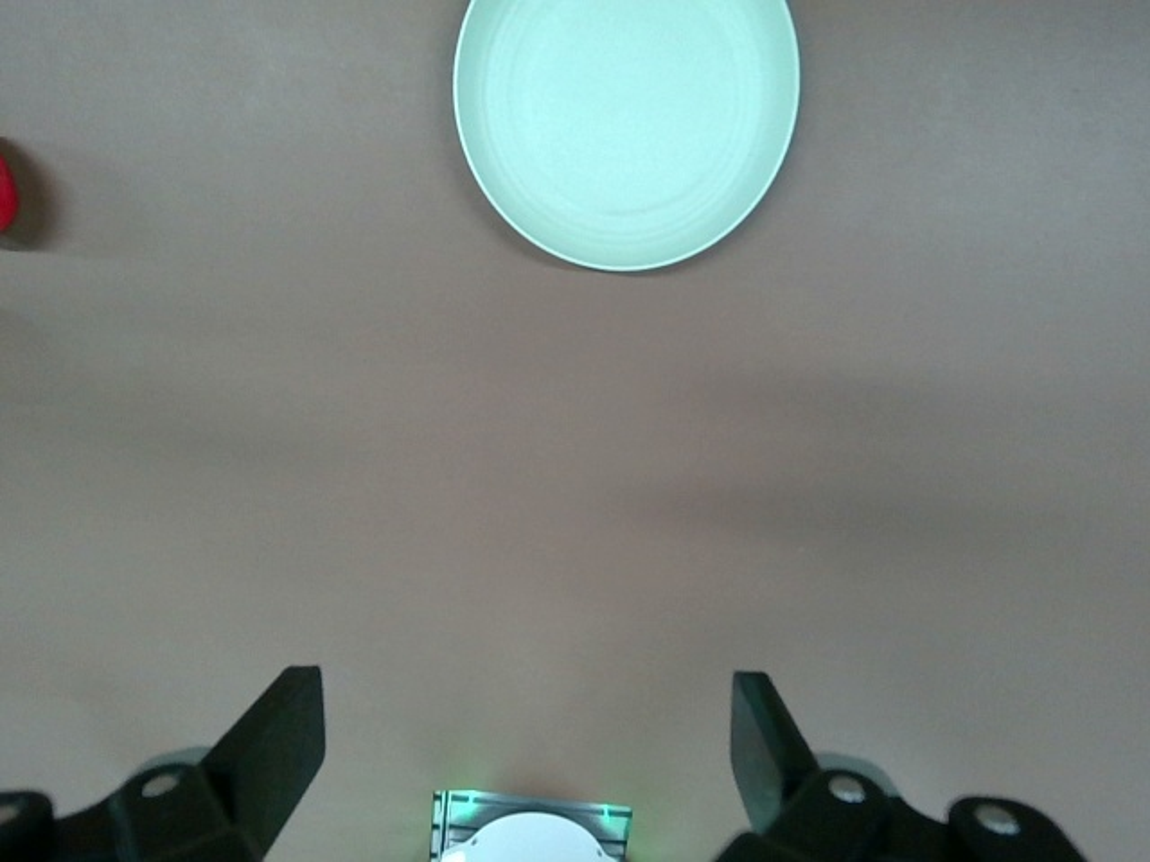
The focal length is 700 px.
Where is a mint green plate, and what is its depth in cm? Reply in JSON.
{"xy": [624, 124], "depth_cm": 47.6}
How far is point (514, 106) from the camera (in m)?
0.471
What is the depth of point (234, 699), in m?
0.625
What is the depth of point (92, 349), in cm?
53.1
